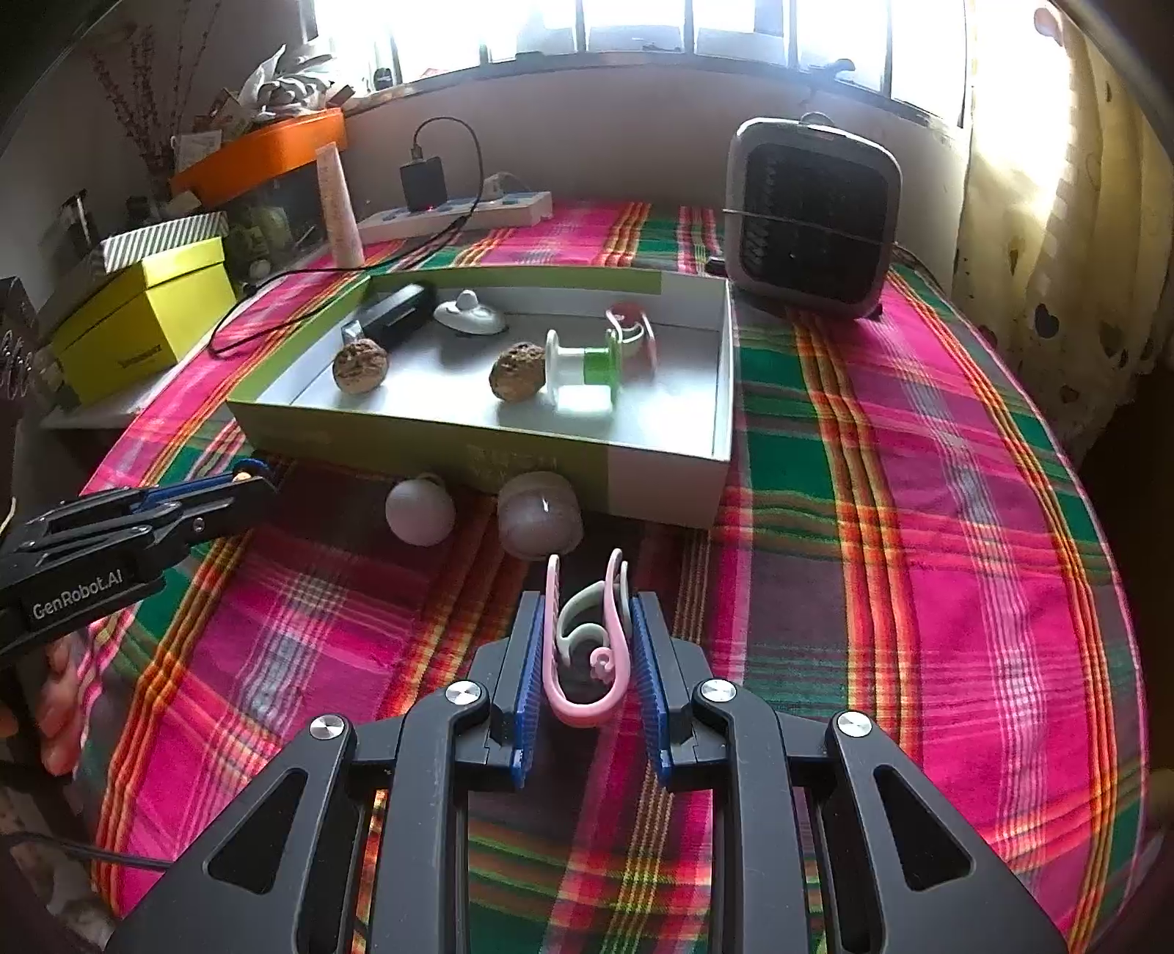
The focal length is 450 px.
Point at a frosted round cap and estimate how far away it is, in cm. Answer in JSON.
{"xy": [539, 514], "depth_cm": 13.7}
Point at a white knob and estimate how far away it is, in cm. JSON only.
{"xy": [420, 511], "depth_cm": 14.7}
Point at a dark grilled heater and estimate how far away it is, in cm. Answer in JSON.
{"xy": [815, 219], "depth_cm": 21.6}
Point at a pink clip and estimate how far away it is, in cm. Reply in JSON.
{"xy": [587, 652], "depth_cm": 11.4}
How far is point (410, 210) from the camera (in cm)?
44.6
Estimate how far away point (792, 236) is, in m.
0.23
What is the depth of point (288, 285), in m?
0.40
